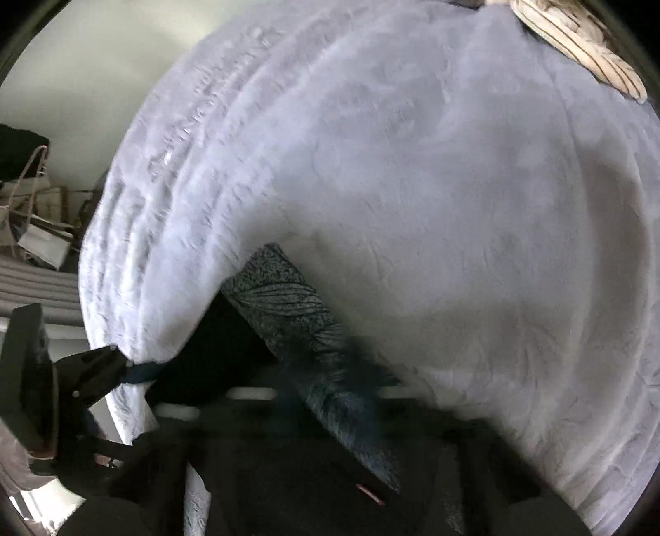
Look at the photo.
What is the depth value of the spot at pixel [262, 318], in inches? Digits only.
5.4

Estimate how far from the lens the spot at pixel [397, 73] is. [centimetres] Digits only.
14.4

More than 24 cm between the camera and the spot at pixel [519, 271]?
No

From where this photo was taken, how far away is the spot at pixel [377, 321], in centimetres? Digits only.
13.5

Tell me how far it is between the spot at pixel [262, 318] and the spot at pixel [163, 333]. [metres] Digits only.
0.147

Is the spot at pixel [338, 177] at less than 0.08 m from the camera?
No

